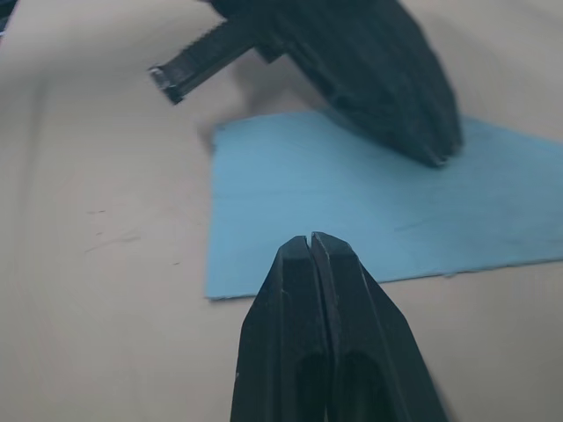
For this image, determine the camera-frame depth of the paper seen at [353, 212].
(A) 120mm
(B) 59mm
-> A
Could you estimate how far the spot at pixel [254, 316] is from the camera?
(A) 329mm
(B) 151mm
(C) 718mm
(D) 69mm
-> D
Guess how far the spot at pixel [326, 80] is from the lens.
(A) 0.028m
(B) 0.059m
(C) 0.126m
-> C
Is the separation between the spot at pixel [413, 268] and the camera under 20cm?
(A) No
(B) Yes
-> B
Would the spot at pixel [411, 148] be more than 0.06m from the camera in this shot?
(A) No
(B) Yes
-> B
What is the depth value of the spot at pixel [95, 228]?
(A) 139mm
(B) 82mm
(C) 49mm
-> A
